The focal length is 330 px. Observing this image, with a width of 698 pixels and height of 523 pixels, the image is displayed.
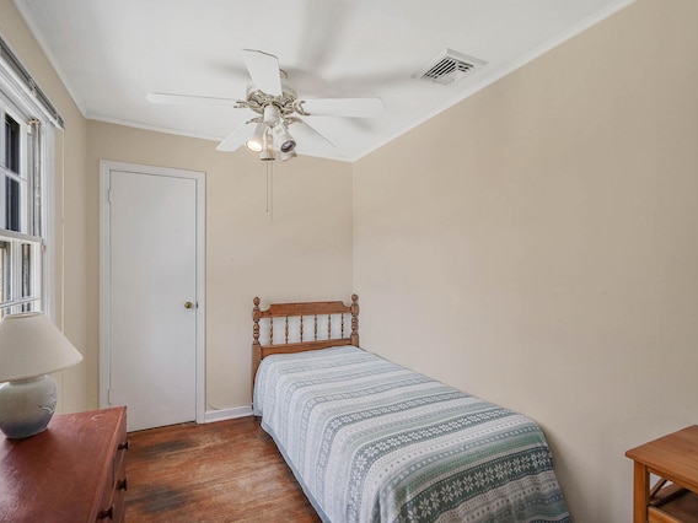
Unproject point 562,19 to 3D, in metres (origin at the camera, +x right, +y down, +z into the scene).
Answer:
(0.97, -1.11, 1.59)

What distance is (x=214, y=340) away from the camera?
9.46 ft

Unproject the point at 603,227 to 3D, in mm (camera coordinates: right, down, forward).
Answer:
(1126, -150, 1546)

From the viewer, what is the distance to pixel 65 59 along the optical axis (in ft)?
5.81

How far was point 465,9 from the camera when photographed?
4.98 feet

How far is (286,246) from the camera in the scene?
322 cm

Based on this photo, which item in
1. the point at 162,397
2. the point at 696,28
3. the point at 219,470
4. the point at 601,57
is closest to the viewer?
the point at 696,28

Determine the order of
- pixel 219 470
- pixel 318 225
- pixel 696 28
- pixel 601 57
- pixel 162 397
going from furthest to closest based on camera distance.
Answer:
pixel 318 225 > pixel 162 397 > pixel 219 470 > pixel 601 57 > pixel 696 28

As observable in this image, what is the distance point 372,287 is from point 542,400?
172 centimetres

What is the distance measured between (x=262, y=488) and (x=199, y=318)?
1416 millimetres

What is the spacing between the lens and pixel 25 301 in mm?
1491

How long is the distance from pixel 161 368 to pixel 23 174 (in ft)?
5.69

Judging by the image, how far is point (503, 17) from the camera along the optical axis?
158cm

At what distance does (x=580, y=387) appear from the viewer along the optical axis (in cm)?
163

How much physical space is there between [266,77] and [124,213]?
185 cm

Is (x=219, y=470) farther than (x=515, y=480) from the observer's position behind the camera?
Yes

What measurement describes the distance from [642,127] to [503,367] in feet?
4.33

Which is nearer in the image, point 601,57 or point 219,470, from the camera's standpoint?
point 601,57

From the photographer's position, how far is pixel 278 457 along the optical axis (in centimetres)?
240

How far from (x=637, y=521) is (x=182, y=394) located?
288cm

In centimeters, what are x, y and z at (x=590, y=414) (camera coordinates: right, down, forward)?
(110, 70, 159)

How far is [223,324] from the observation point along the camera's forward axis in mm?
2921

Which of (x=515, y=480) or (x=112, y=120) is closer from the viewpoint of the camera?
(x=515, y=480)
